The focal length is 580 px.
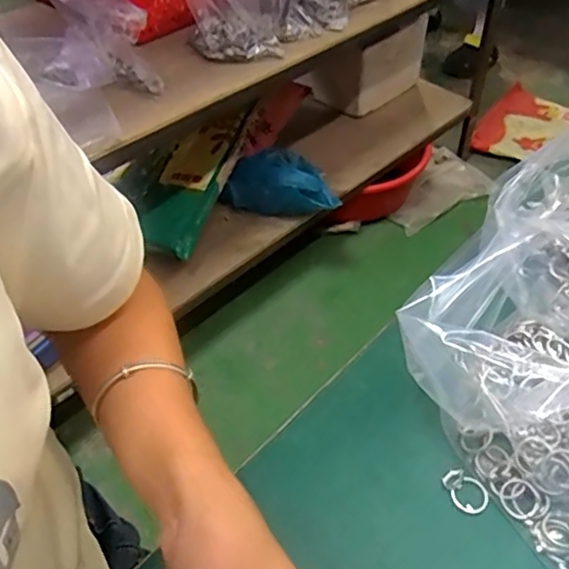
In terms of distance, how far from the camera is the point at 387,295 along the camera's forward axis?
1.449 metres

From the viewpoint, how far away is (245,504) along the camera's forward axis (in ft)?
0.856

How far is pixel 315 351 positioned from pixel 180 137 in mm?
574

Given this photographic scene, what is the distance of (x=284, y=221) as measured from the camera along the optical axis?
133.0 centimetres

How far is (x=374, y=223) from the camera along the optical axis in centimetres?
163.3

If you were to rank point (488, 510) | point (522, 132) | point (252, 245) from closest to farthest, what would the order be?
point (488, 510) → point (252, 245) → point (522, 132)

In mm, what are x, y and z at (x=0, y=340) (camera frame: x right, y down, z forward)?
(-111, 22, 229)

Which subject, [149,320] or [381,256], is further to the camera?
[381,256]

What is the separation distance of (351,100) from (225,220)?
55.0cm

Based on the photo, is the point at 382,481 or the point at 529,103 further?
the point at 529,103

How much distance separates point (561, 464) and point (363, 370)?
0.454 ft

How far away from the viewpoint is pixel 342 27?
1145 mm

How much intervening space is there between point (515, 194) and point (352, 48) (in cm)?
118.0

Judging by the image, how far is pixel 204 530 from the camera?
9.86 inches

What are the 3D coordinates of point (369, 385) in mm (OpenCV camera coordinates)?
(60, 72, 412)

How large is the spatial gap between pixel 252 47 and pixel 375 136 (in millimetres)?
643

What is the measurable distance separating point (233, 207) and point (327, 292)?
32.5 cm

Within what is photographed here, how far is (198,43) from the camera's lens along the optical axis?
3.501 ft

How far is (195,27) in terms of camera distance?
1096 mm

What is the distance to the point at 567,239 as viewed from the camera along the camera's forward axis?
0.458 m

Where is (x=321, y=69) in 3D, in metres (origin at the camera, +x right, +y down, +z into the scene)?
(0.103, -0.599, 1.625)

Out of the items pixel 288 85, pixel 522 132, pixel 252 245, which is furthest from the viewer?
pixel 522 132

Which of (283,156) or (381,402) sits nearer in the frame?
(381,402)
